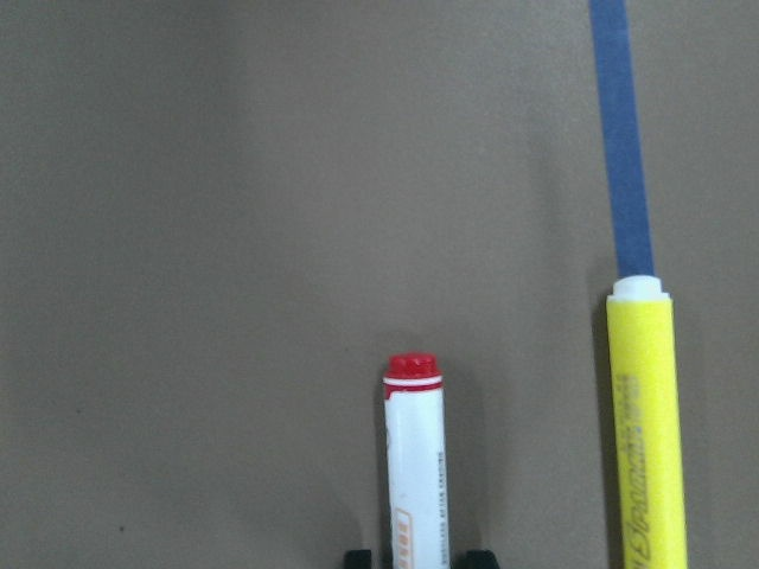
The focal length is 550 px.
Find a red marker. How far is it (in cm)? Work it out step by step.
Location: (415, 473)
Edge pixels: (387, 462), (445, 460)
Apparent size = sqrt((445 - 387)^2 + (462 - 460)^2) = 58 px
Actual size ≈ 1.5 cm
Depth = focal length * actual size / apparent size = 550 * 1.5 / 58 = 14.2 cm
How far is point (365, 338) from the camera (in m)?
0.155
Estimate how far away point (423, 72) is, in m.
0.154
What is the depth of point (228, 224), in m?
0.157
